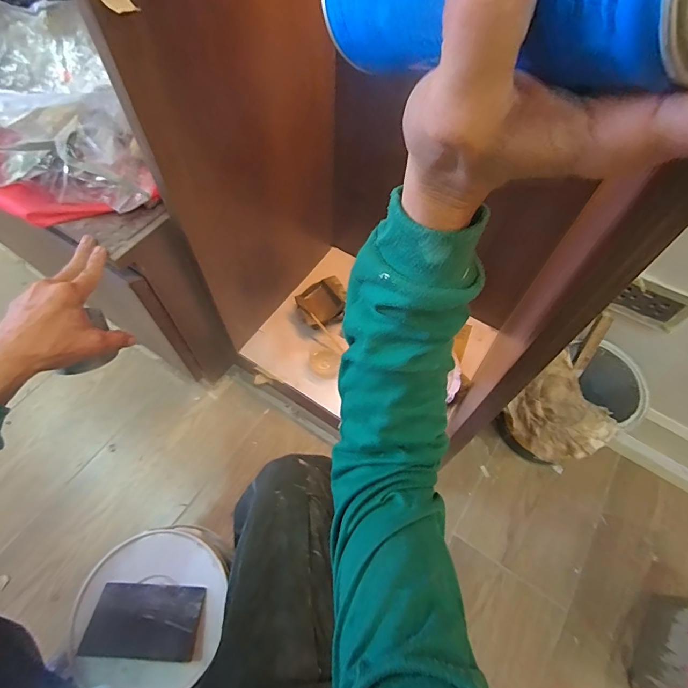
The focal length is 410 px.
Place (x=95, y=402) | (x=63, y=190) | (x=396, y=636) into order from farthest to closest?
(x=95, y=402)
(x=63, y=190)
(x=396, y=636)

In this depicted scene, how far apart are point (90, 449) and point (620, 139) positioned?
899 mm

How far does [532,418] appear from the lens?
63.2 cm

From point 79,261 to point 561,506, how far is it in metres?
0.839

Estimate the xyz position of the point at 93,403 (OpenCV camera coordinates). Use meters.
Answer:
(-0.503, 0.120, 0.821)

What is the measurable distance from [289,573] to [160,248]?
1.373ft

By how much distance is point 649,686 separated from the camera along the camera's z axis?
1.949 ft

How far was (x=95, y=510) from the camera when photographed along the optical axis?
0.727 meters

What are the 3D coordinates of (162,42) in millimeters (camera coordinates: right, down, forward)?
(-164, -273, 371)

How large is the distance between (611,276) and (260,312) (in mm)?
663

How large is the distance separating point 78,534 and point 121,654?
1.139ft

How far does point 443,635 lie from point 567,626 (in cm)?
61.3

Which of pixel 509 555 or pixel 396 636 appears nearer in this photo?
pixel 396 636

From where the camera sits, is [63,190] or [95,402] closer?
[63,190]

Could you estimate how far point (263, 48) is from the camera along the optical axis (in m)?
0.470

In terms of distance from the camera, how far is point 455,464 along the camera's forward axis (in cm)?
77.5

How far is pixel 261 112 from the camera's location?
0.529m

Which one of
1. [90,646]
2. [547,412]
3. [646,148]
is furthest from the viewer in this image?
[547,412]

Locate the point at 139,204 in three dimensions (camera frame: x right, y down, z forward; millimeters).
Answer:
(-245, -167, 489)

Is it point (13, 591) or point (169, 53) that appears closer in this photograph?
point (169, 53)

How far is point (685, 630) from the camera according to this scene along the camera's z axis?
0.592 meters

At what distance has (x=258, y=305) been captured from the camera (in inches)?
31.39

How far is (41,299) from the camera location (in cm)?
40.5
